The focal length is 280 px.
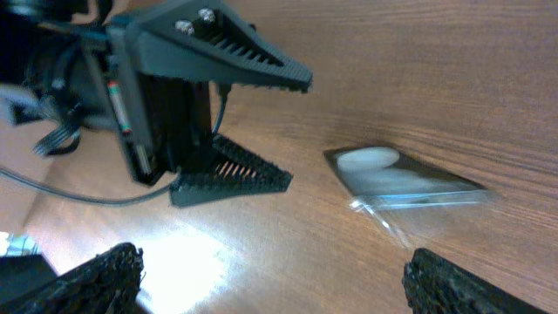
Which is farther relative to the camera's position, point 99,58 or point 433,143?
point 433,143

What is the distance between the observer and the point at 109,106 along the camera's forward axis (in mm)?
146

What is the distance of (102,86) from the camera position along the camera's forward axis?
13.8 centimetres

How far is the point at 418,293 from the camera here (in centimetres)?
8.9

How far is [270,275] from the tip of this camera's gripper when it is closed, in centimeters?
25.9

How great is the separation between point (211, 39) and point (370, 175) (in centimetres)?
22.0

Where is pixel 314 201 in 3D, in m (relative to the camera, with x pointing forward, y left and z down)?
(0.332, -0.044, 0.054)

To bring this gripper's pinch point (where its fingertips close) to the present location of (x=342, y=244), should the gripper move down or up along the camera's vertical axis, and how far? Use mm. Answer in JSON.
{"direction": "down", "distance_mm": 60}

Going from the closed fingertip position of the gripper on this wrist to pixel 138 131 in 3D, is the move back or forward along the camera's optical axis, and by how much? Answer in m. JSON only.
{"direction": "forward", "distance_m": 0.056}

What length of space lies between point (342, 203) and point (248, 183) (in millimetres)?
159

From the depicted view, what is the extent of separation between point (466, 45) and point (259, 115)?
0.26m

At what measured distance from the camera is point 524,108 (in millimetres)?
257

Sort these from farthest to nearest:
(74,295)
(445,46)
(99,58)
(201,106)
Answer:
1. (445,46)
2. (201,106)
3. (99,58)
4. (74,295)

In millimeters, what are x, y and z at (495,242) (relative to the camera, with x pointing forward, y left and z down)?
(238, -186, 74)

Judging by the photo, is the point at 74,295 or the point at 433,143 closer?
the point at 74,295

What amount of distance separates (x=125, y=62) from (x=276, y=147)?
269mm

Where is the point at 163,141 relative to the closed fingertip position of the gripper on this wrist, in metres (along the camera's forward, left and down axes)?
(0.074, 0.067, -0.043)

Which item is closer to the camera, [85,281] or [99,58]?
[85,281]

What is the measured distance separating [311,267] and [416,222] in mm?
119

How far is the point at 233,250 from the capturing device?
1.205ft

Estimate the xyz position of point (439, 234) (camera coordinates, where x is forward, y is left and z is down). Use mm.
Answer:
(260, -151, 72)

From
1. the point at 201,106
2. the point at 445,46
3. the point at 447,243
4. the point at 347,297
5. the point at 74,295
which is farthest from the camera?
the point at 445,46

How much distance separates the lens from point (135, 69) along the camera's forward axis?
12.6 centimetres

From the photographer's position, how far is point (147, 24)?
115mm

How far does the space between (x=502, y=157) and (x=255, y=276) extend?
0.28 m

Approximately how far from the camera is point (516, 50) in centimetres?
27.5

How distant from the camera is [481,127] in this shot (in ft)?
0.88
